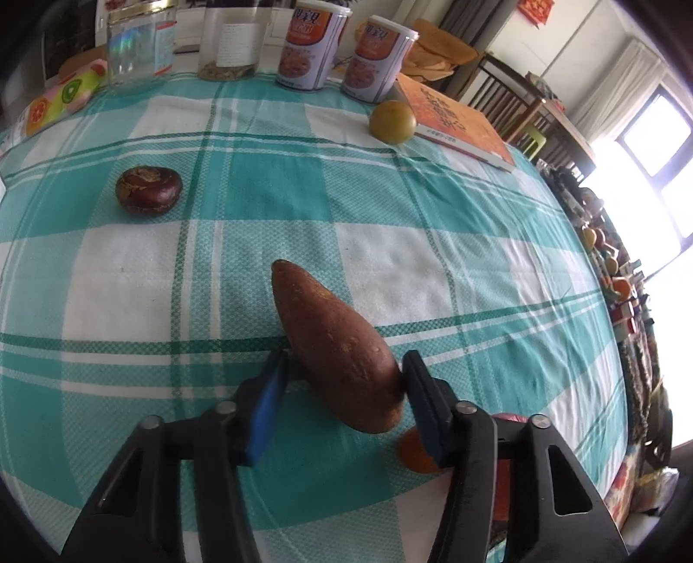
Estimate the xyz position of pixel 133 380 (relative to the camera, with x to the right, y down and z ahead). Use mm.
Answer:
(-104, 46, 96)

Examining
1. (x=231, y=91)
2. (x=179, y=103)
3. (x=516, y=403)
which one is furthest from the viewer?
(x=231, y=91)

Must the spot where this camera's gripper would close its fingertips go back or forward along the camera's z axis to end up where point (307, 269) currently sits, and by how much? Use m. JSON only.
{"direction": "forward", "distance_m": 0.026}

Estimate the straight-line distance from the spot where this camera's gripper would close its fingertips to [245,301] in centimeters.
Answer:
5.8

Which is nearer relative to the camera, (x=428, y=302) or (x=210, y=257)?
(x=210, y=257)

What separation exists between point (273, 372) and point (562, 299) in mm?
341

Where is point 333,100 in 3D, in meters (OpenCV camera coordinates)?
(-0.011, -0.225, 0.266)

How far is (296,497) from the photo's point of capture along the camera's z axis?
0.099m

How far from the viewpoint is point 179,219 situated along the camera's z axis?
141mm

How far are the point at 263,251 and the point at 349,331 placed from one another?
0.077 meters

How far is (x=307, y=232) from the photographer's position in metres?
0.167

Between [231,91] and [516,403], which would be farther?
[231,91]

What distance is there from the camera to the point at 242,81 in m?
0.237

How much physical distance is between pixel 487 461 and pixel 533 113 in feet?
6.502

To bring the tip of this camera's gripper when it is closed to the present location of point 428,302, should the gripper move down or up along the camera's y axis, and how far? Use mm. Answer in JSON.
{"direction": "up", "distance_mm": 24}

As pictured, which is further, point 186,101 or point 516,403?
point 186,101

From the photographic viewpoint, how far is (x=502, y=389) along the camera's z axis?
0.165 metres

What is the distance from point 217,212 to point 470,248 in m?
0.203

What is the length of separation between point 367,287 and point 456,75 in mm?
2403

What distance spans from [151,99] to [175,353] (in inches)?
11.06

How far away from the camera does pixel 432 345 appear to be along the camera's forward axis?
6.37 inches

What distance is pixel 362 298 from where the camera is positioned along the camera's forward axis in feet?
0.522

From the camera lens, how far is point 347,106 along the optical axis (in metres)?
0.267

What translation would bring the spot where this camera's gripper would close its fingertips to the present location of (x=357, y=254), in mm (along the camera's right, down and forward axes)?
(9, -55, 42)

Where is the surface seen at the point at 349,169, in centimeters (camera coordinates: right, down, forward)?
(0.6, -9.9, 21.0)

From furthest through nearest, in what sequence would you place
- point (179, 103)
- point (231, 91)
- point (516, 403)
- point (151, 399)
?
point (231, 91)
point (179, 103)
point (516, 403)
point (151, 399)

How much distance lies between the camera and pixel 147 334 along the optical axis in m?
0.109
